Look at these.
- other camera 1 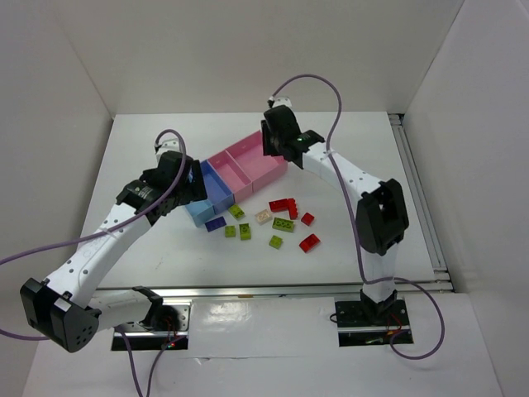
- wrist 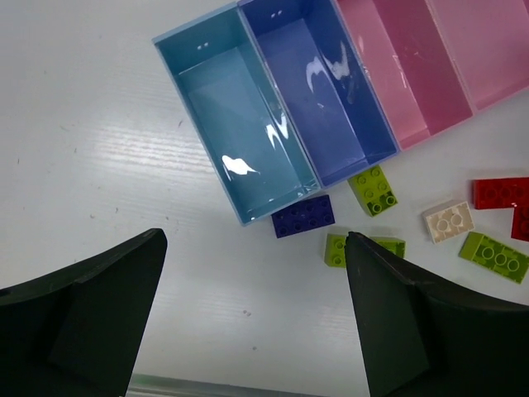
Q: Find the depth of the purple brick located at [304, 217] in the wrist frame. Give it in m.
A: around 0.335 m
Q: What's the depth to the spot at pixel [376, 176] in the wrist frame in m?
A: around 0.324 m
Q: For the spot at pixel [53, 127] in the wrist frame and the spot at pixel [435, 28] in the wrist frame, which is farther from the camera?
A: the spot at pixel [53, 127] in the wrist frame
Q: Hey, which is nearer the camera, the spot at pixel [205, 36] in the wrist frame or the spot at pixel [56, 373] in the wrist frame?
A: the spot at pixel [56, 373] in the wrist frame
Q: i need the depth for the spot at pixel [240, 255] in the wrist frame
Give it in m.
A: around 0.342 m
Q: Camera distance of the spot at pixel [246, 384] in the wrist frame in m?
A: around 0.352 m
